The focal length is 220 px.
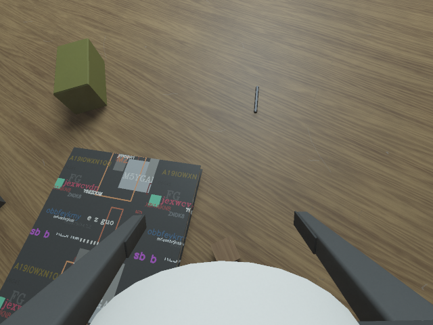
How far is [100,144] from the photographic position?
25.4cm

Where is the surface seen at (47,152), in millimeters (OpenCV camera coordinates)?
(-202, -13, 258)

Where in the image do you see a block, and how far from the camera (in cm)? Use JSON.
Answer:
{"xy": [80, 76], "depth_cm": 24.9}

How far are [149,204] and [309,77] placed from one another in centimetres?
23.5

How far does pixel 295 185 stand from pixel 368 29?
0.25m

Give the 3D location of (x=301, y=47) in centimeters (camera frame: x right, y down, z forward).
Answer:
(11.2, -15.3, 28.4)

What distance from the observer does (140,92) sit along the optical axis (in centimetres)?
28.1

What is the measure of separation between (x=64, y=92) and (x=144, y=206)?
16.4 cm

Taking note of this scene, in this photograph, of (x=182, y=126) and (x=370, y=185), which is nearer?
(x=370, y=185)

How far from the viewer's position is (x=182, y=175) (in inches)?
8.46

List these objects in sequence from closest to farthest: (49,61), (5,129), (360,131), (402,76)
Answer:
1. (360,131)
2. (402,76)
3. (5,129)
4. (49,61)

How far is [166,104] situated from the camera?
0.882 feet

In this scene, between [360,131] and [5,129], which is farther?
[5,129]

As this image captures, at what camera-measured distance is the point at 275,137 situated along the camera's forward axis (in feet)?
0.77

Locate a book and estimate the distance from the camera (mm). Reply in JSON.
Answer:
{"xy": [99, 210], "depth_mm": 209}

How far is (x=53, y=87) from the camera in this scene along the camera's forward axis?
0.996ft

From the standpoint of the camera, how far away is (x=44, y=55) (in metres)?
0.34

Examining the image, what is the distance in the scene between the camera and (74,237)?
20.0 centimetres

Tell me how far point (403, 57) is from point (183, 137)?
28.2 centimetres
